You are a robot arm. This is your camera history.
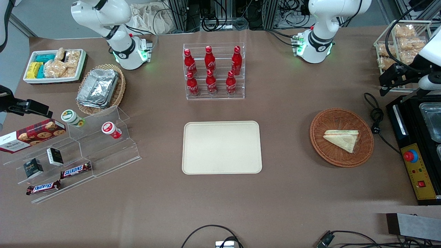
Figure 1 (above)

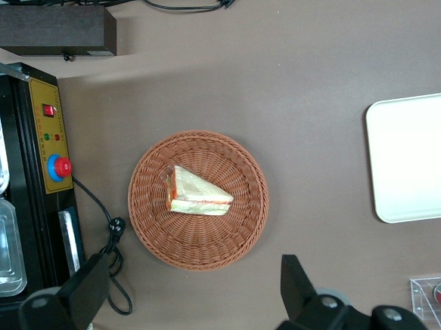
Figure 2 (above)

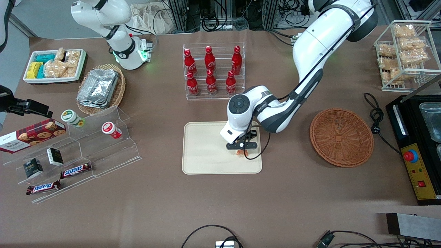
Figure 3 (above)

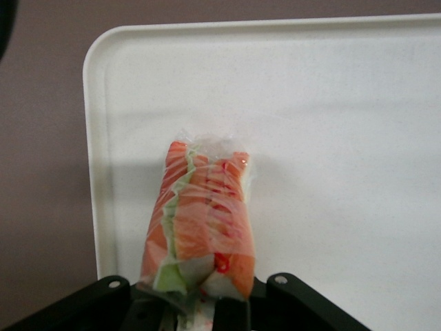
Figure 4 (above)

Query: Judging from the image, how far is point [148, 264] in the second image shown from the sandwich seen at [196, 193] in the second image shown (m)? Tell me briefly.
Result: About 0.245 metres apart.
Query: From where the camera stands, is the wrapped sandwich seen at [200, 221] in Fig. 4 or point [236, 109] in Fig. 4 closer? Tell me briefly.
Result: The wrapped sandwich seen at [200, 221] in Fig. 4 is closest.
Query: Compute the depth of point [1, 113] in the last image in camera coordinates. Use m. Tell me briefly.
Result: Around 0.214 metres.
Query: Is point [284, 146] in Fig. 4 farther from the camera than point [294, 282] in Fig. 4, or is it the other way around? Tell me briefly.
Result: Point [284, 146] in Fig. 4, I'd say.
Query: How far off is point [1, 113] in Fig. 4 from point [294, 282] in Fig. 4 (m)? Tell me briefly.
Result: It's about 0.251 metres.
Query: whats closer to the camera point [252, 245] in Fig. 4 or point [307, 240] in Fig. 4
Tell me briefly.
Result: Point [252, 245] in Fig. 4, by the look of it.
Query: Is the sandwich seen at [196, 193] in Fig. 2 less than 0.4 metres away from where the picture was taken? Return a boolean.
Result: false
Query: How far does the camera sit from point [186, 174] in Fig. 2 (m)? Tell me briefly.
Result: Its depth is about 0.592 metres.
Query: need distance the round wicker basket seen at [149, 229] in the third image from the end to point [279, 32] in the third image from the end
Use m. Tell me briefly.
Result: I'd say 0.512 metres.
